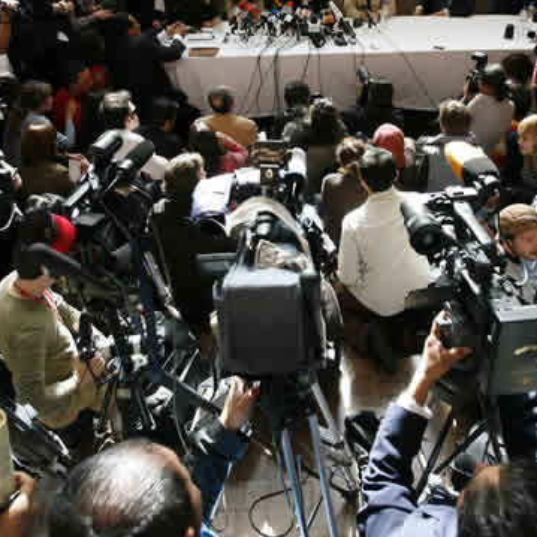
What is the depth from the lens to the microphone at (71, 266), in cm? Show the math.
Edges: (25, 247), (114, 292)
Actual size across the line of sight ≈ 24.9 cm
Size in pixels = √((114 - 25)² + (292 - 247)²) = 100 px
Focal length ≈ 530 px
Depth = focal length · actual size / size in pixels = 530 · 24.9 / 100 = 132.0 cm
